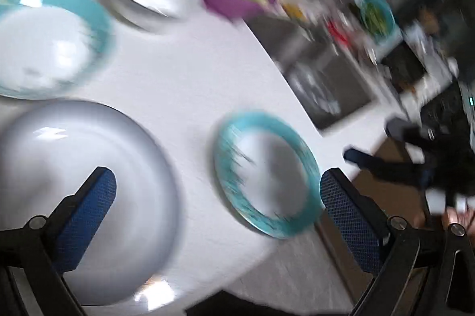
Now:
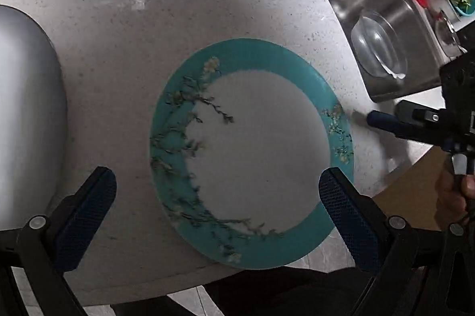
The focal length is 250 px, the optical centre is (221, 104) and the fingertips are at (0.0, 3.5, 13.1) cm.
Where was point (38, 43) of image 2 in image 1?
[135, 130]
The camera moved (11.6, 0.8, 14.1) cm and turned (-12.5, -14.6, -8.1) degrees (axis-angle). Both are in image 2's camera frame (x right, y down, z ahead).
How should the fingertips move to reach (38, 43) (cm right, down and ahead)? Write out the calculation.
In image 1: (135, 130)
Lens distortion: too large to triangulate
Depth ≈ 16.2 cm
Right of the camera ≈ -15.2 cm
Down from the camera ≈ -5.1 cm
Offset = (right, down, depth) - fingertips = (-15.2, -5.1, 16.2) - (0.0, 3.5, 13.1) = (-15.2, -8.6, 3.1) cm
If I closed now, would that point be between the fingertips? no
